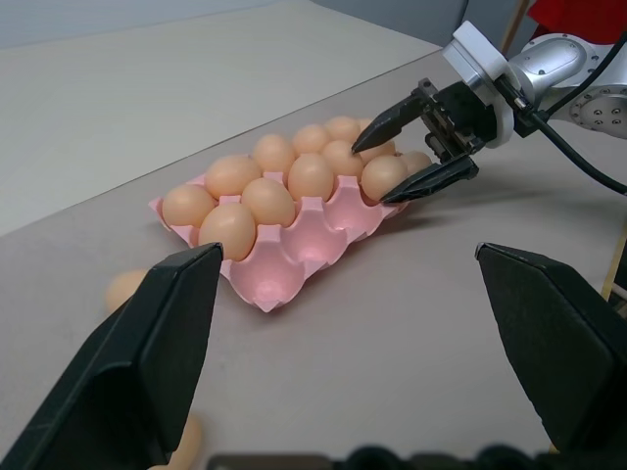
What depth would a depth sensor at the camera report for the surface at (139, 257)? In mm, please. Tell me briefly.
=> The surface at (139, 257) lies at roughly 284mm from the camera.
Let me know the depth of the surface at (390, 206). In mm, please. Tell me briefly.
=> Looking through the camera, the surface at (390, 206) is about 318mm away.
Need to know if the surface at (427, 190) is further from the camera than the surface at (396, 70). True or false?
=> false
